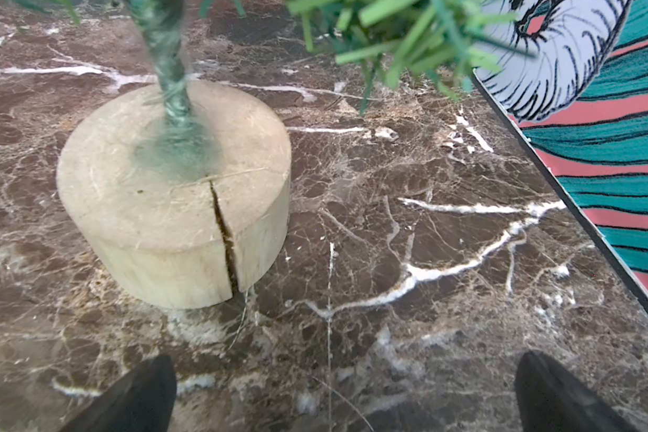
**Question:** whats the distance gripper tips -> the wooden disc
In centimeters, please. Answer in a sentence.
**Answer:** The gap between the jaw tips and the wooden disc is about 8.7cm.

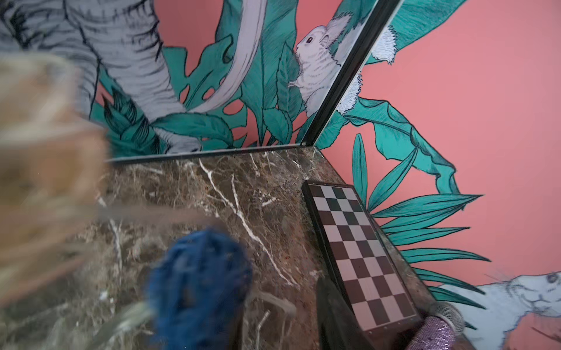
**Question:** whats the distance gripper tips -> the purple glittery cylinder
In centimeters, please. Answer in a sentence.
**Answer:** The gap between the jaw tips and the purple glittery cylinder is about 37.5cm.

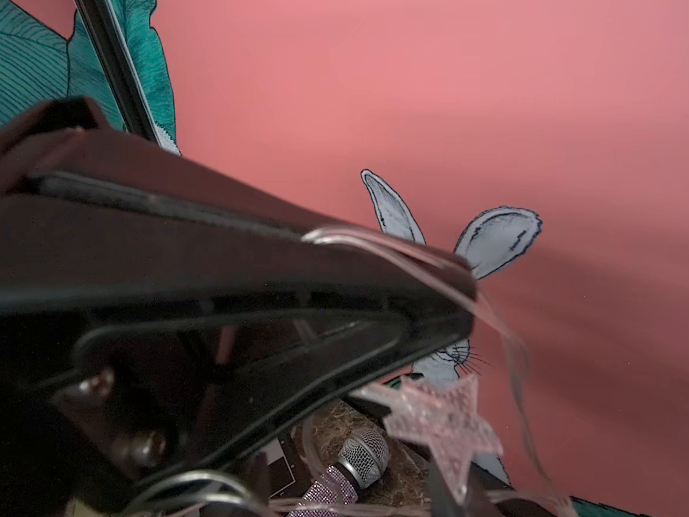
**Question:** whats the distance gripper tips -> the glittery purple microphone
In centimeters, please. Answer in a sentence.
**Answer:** The gap between the jaw tips and the glittery purple microphone is about 34.5cm.

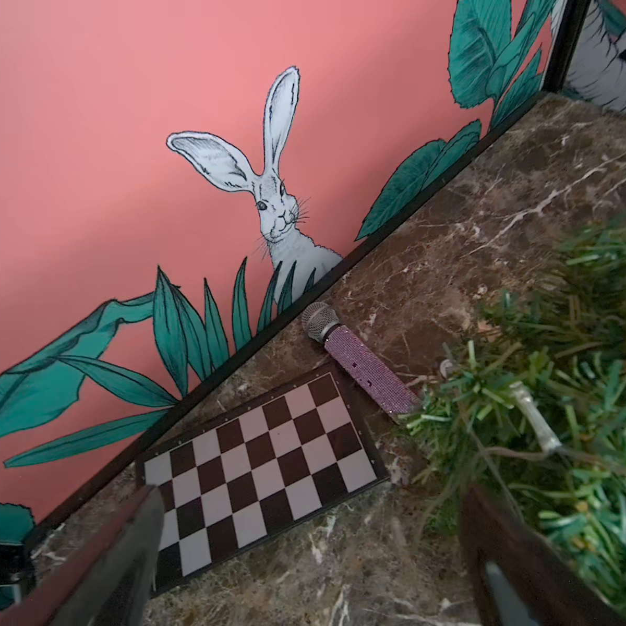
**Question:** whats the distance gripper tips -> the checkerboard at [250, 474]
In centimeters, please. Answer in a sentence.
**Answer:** The gap between the jaw tips and the checkerboard is about 34.4cm.

